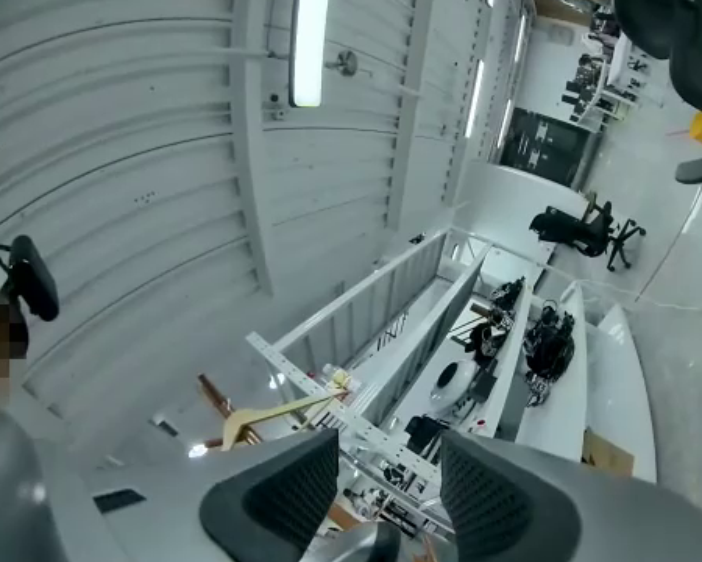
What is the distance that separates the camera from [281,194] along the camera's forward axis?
1.799 meters

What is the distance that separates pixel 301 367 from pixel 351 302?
415mm

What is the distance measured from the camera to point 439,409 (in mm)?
1106

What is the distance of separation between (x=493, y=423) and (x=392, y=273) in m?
1.054

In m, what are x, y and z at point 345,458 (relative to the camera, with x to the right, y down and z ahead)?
(-0.050, 0.844, 0.958)

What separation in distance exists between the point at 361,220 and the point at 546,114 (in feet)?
16.526

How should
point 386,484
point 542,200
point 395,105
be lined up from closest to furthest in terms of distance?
point 386,484 → point 395,105 → point 542,200

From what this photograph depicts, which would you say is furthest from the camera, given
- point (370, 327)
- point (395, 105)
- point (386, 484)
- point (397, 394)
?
point (395, 105)

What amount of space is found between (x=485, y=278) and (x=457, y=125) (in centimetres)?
299.4

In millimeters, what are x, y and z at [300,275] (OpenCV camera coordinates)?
(-491, -56, 2306)

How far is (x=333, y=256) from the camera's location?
2586mm

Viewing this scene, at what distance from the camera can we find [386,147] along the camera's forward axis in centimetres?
250.0

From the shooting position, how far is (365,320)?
1.458 metres

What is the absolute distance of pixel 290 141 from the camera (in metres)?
1.655

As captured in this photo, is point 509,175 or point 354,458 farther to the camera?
point 509,175

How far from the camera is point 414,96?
2219 millimetres

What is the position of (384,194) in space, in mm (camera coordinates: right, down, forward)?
(394, -1078, 2857)

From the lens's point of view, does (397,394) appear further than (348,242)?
No

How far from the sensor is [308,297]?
8.274 ft

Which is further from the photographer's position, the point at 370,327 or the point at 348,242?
the point at 348,242

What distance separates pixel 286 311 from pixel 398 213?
183.2 cm

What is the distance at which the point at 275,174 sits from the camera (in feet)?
5.518

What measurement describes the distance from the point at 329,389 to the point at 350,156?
82.85 inches
